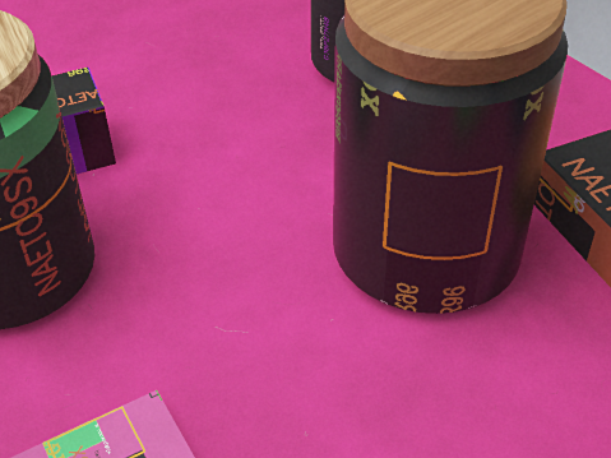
**Say which is more distant from the camera: point (45, 134) or point (589, 314).
A. point (589, 314)
B. point (45, 134)**
A

**Camera-to-jar seen at (443, 121) range?
A. 337 mm
B. 662 mm**
A

**Could you estimate how far point (521, 208) is from the camera?
A. 387 mm
B. 190 mm**
A

